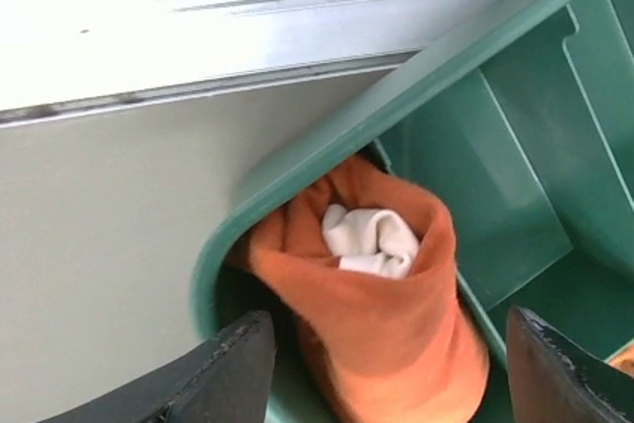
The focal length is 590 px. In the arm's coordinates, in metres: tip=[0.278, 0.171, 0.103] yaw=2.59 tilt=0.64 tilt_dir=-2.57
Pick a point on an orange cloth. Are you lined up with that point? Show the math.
Orange cloth: at (397, 359)
Where the gripper would land if lowered vertically: (387, 323)
Error right in the picture ≈ 0.002 m
Error up in the picture ≈ -0.011 m
Picture right, in the arm's axes = (cos(yaw), sin(yaw)) = (cos(2.59), sin(2.59)) = (-0.852, 0.524)
Picture up, in the arm's axes = (-sin(yaw), cos(yaw)) = (-0.524, -0.852)
Move = error right × picture right + error up × picture up = 0.002 × (-0.852, 0.524) + (-0.011) × (-0.524, -0.852) = (0.004, 0.010) m
New position = tip + move = (0.278, 0.171) + (0.004, 0.010) = (0.282, 0.181) m
Distance to move = √(0.004² + 0.010²) = 0.011 m
Lined up (within 0.02 m)? 0.011 < 0.02, so yes
